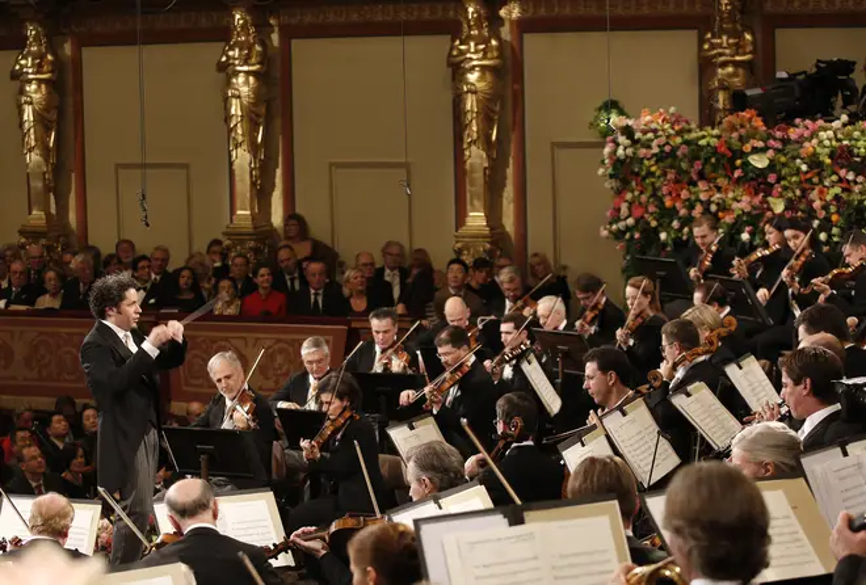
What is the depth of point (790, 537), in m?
6.149
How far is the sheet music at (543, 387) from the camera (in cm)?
1205.6
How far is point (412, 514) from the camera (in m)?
7.202
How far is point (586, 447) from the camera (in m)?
8.839
